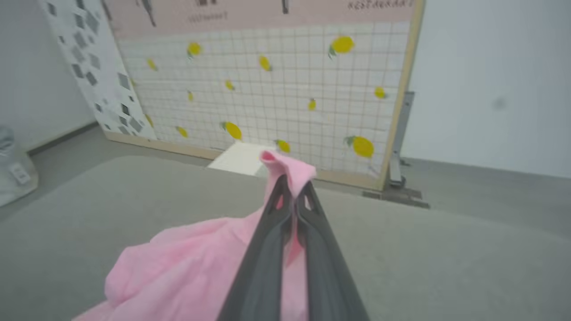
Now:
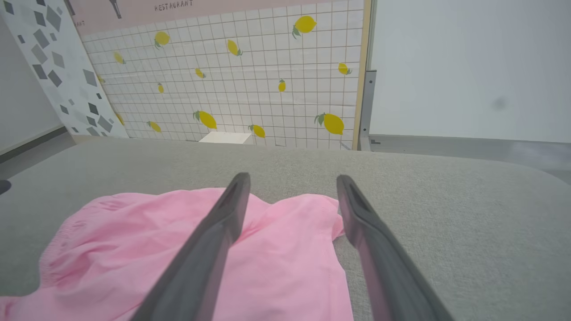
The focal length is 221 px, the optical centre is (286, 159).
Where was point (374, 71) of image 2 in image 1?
[412, 93]
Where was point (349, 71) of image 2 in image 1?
[385, 96]
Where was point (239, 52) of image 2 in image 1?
[270, 68]
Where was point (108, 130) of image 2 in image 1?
[138, 130]
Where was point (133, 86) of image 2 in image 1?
[164, 92]
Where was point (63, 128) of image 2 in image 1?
[97, 123]
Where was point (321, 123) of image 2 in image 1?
[350, 145]
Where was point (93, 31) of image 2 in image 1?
[129, 37]
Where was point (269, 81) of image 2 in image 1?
[299, 99]
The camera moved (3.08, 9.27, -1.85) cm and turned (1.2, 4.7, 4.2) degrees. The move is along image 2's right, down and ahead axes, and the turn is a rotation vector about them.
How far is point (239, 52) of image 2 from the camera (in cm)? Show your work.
Same point in image 1: (270, 68)
Lens distortion: small
Corrected for the turn = (270, 68) rotated by (-1.2, -4.7, -4.2) degrees = (245, 75)
Shift in y = 75 − 52 = 23 px
Pixels from centre = 75 − 159 = -84 px
Depth = (focal length × move down − pixels from centre × move ahead) / shift = (221 × 9.27 − (-84) × (-1.85)) / 23 = (2048.67 − 155.4) / 23 = 1893.27 / 23 = 82.3 cm
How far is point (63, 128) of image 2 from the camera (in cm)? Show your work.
Same point in image 1: (97, 123)
Lens distortion: too large to triangulate
Estimated depth ≈ 165.7 cm
